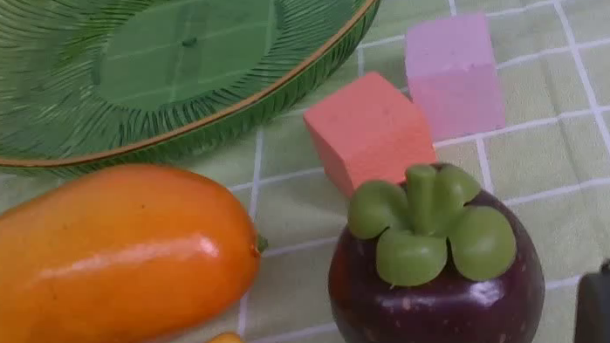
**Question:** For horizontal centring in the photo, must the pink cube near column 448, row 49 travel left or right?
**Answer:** left

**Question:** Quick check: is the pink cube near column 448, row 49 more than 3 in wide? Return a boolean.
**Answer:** False

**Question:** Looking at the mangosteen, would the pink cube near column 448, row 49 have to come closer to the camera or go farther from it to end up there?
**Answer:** closer

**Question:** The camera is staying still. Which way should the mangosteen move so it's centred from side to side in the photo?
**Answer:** left

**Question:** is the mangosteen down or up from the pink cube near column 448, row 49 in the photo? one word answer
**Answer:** down

